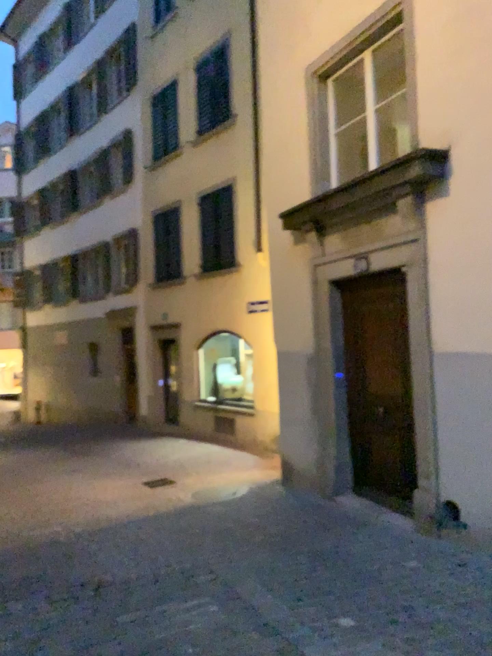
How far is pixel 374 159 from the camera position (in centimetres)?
497

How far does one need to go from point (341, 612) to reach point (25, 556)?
108 inches

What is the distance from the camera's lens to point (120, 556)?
443 cm

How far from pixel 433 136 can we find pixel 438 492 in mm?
2912

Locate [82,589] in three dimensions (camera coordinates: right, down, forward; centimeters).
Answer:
(-113, 186, 381)

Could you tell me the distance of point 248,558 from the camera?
165 inches

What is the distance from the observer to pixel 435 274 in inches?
175

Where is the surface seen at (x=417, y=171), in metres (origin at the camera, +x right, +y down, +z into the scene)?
(1.37, -1.18, 4.36)

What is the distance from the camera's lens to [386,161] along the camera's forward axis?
4.92 metres

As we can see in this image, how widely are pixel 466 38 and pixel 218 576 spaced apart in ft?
14.3

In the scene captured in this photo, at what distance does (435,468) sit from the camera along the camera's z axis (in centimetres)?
454

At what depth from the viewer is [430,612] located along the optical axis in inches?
124

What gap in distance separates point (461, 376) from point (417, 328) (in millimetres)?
616

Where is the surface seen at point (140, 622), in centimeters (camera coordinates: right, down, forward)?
(-62, 179, 326)

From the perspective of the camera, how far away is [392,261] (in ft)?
16.3

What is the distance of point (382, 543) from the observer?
14.2 feet
